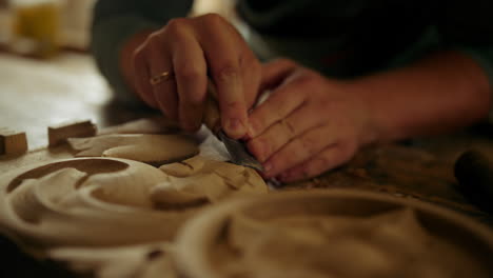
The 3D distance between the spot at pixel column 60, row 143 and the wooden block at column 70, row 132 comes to 1.3 cm.
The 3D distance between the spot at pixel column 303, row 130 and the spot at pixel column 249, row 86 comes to 6.0 cm.
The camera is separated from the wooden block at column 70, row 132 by 59.4 cm.
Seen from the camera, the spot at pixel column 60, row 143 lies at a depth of 58.9 cm.
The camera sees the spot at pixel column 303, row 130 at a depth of 59.0 cm.
